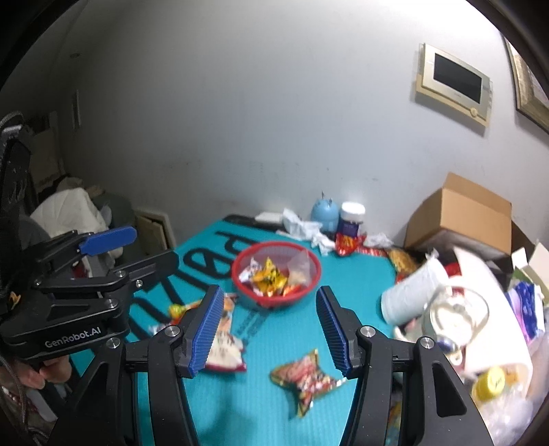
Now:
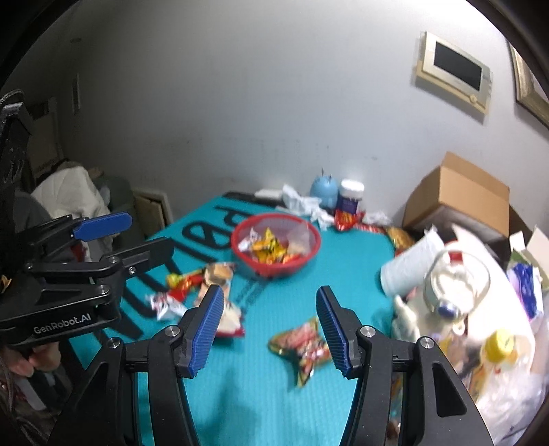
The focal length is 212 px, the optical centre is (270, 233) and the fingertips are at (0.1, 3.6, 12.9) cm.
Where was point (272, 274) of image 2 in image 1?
[273, 305]
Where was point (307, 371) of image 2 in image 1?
[307, 402]
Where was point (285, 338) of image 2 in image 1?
[286, 371]
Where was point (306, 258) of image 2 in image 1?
[307, 290]
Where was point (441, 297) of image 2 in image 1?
[438, 333]
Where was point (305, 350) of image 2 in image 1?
[305, 383]
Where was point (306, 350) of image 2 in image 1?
[305, 384]
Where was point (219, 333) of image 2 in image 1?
[221, 368]
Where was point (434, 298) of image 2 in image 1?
[432, 332]
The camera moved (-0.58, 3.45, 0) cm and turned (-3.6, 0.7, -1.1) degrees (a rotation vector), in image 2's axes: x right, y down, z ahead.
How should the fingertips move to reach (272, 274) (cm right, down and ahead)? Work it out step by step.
Same point in image 1: (273, 305)
Lens distortion: too large to triangulate
Depth by eye ≈ 39.5 cm
Right of the camera = (x − centre x) × depth ÷ focal length = (272 − 270) × 39.5 ÷ 212 = 0.4 cm
Down from the camera = (y − centre y) × depth ÷ focal length = (274 − 233) × 39.5 ÷ 212 = 7.6 cm
Offset = (right, down, depth) − fingertips = (0.4, 7.6, 39.5) − (0.1, 3.6, 12.9) = (0.3, 4.0, 26.6) cm
If I closed now, would that point be between the fingertips? no
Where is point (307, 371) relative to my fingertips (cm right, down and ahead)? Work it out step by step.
Same point in image 1: (307, 402)
Lens distortion: too large to triangulate
Depth by eye ≈ 21.6 cm
Right of the camera ≈ 4.6 cm
Down from the camera ≈ 16.7 cm
Offset = (right, down, depth) − fingertips = (4.6, 16.7, 21.6) − (0.1, 3.6, 12.9) = (4.5, 13.1, 8.7) cm
If I closed now, would that point be between the fingertips? no
